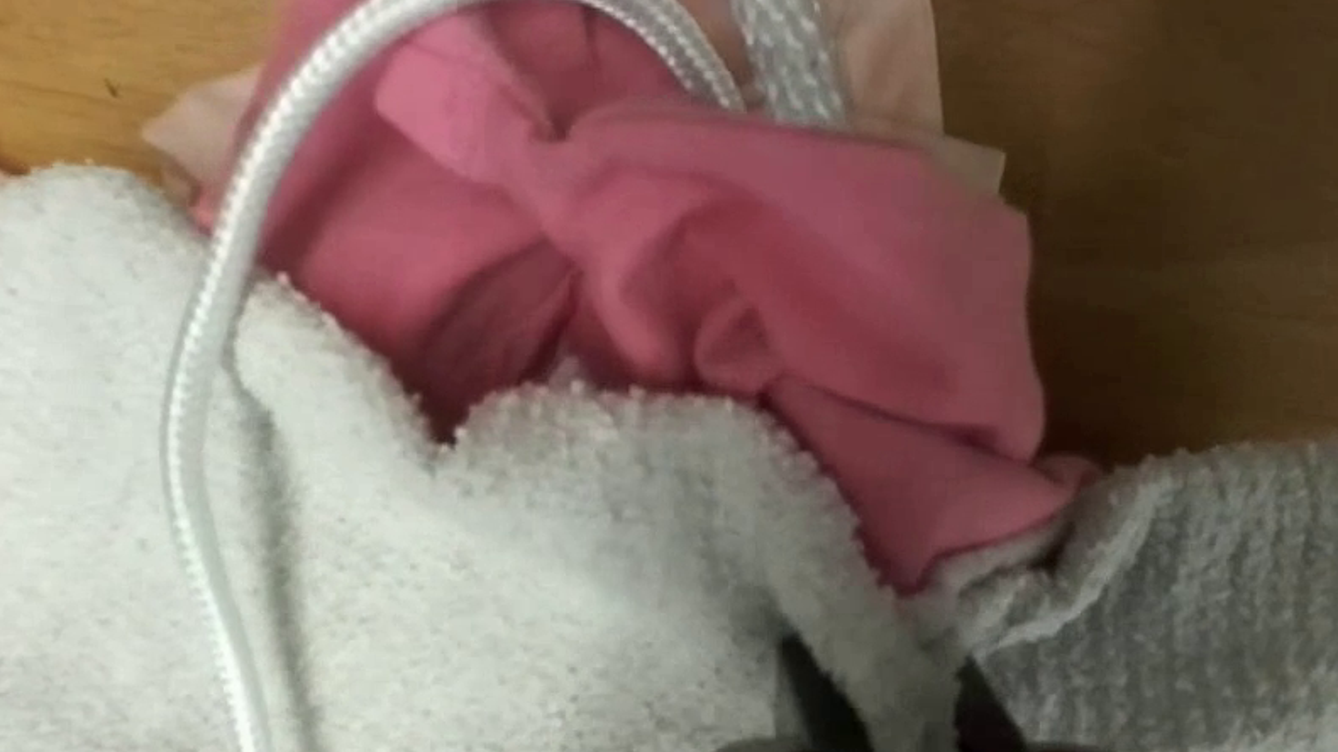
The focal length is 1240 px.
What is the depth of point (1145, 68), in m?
0.22
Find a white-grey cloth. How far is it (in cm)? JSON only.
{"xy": [522, 590], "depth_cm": 17.9}
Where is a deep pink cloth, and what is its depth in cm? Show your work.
Position in the image: (537, 212)
Opposite edges: (311, 134), (1037, 443)
Size in the image = sqrt((1037 - 311)^2 + (443 - 134)^2) = 789 px
Actual size: about 11.4 cm
Distance from the camera = focal length * actual size / size in the image = 1240 * 11.4 / 789 = 17.9 cm
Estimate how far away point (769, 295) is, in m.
0.17
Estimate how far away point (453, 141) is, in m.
0.18
